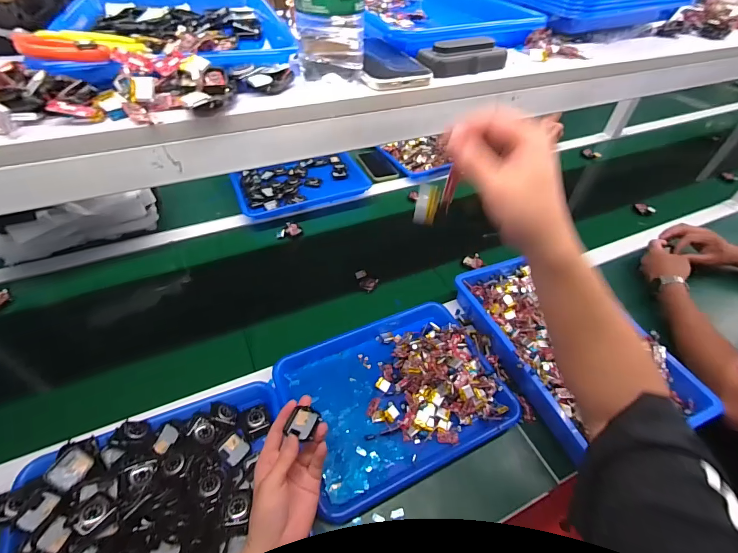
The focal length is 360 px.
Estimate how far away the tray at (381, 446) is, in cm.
56.6
